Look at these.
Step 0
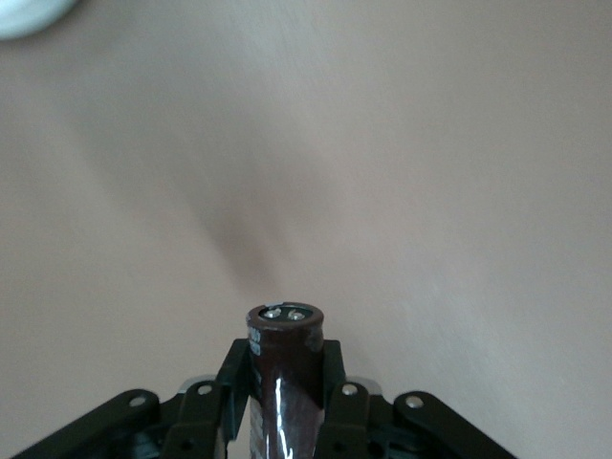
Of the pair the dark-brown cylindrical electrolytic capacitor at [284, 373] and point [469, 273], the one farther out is point [469, 273].
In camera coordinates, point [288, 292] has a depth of 249 mm.
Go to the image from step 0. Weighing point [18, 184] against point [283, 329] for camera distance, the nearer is point [283, 329].
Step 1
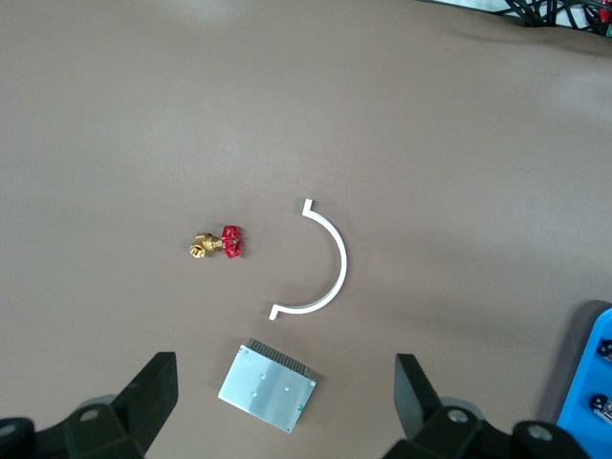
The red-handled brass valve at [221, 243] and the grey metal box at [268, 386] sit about 235 mm from each other.
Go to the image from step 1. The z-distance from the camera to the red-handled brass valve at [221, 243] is 576 mm.
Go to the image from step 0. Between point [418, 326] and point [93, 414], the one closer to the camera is point [93, 414].
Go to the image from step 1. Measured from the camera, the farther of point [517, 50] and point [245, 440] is point [245, 440].
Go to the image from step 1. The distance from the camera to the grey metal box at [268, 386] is 576 mm.
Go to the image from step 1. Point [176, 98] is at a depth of 585 mm.
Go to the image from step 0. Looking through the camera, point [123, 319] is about 258 mm away.
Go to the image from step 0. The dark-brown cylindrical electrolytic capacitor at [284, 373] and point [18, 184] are 232 mm apart.
